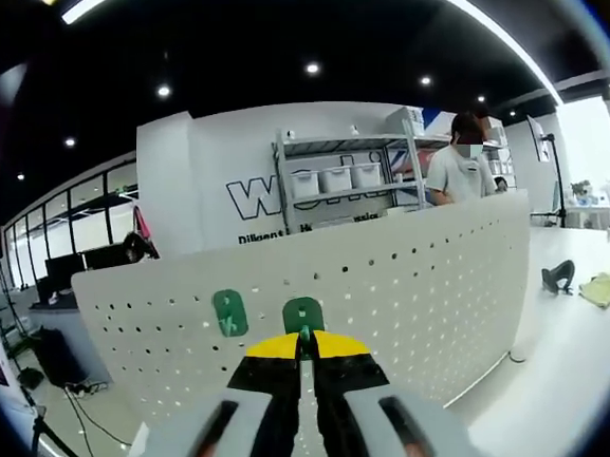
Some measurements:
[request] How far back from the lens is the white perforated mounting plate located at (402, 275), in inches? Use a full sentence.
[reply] The depth of the white perforated mounting plate located at (402, 275) is 8.0in.
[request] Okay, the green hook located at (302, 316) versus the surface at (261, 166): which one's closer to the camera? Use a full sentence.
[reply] Between the green hook located at (302, 316) and the surface at (261, 166), the lens is nearest to the green hook located at (302, 316).
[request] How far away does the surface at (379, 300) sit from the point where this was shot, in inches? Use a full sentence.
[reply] In this image, the depth of the surface at (379, 300) is roughly 7.9in.
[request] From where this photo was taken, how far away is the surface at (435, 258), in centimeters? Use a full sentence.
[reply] Looking through the camera, the surface at (435, 258) is about 21.2cm away.
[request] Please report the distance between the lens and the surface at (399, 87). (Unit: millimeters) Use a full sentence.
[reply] The surface at (399, 87) has a depth from the camera of 2752mm.
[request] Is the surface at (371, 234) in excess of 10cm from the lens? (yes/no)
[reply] Yes.
